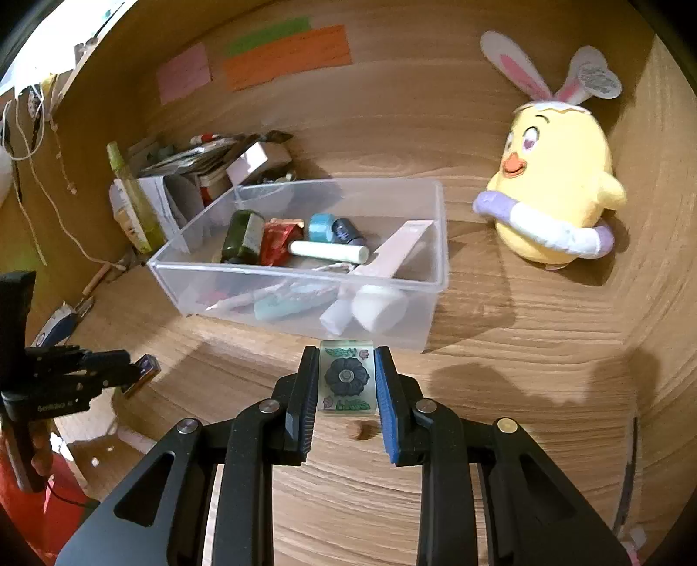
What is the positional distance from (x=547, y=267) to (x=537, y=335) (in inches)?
3.85

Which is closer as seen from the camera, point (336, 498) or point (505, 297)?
point (336, 498)

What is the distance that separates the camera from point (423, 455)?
64 mm

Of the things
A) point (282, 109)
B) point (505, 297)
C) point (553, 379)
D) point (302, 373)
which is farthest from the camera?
point (282, 109)

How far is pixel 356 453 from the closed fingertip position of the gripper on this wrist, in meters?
0.069

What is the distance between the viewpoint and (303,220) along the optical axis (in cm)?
32.4

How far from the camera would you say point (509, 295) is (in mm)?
220

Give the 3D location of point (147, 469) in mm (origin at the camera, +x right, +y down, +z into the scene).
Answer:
(-51, 47, 44)

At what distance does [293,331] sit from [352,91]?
315mm

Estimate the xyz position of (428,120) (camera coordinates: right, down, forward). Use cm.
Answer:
(11.2, -22.2, 29.0)

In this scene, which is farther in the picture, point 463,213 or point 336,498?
point 463,213

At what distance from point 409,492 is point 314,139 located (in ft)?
1.390

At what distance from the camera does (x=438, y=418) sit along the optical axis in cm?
7.0

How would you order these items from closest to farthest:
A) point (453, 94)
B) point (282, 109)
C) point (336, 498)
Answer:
point (336, 498) → point (453, 94) → point (282, 109)

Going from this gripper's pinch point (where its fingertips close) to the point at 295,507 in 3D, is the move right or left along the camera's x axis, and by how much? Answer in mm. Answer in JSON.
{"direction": "left", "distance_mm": 30}

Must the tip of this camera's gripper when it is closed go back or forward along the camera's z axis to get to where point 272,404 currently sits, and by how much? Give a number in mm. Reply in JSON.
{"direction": "back", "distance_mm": 51}

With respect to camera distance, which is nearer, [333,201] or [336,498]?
[336,498]

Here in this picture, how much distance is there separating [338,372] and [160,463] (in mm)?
82

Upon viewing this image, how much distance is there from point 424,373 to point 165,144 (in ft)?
2.012

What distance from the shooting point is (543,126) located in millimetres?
159

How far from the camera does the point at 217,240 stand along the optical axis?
0.976ft

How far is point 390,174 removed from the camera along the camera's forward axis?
36.2 centimetres

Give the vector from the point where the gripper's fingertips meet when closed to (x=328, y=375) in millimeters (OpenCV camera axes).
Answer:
(-8, 1, -15)

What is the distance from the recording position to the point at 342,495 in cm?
12.7

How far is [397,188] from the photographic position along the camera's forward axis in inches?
10.36

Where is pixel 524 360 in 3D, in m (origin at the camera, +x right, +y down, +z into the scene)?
(0.141, 0.055, 0.171)

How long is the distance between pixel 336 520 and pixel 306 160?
43.5 cm
